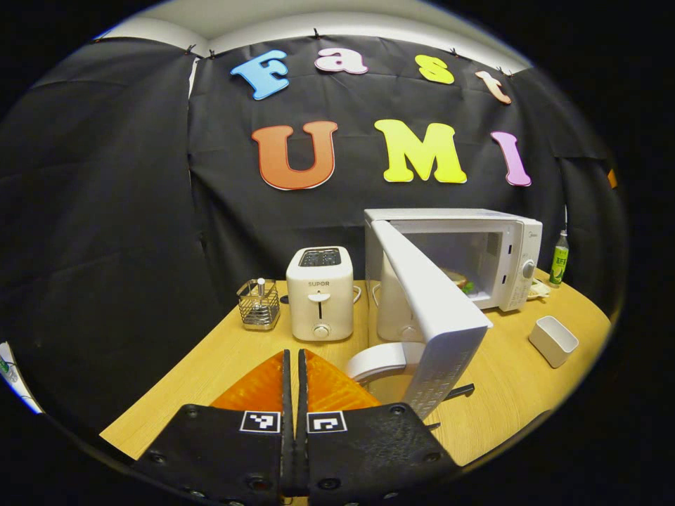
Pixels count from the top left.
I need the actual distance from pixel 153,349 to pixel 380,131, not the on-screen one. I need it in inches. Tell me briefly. ~49.1in
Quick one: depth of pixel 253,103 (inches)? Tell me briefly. Its depth is about 26.4in.
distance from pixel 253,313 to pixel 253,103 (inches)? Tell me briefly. roughly 34.6in
